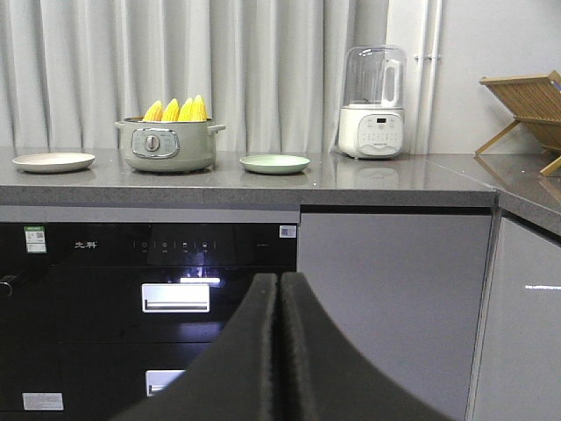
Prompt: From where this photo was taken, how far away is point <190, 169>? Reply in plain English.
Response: The depth of point <190, 169> is 114.0 cm.

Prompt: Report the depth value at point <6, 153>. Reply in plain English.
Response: The camera sees point <6, 153> at a depth of 141.9 cm.

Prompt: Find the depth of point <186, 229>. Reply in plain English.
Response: Relative to the camera, point <186, 229> sits at a depth of 103.5 cm.

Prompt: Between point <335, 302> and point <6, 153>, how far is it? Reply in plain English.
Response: The 3D distance between point <6, 153> and point <335, 302> comes to 115.1 cm.

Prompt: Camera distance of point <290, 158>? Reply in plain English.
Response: Point <290, 158> appears at a camera distance of 130.6 cm.

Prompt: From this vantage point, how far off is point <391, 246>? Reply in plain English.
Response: From the lens, point <391, 246> is about 106.0 cm away.

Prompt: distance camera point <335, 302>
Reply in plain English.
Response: The photo places point <335, 302> at a depth of 109.3 cm.

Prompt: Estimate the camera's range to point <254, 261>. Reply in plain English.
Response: In this image, the depth of point <254, 261> is roughly 106.2 cm.

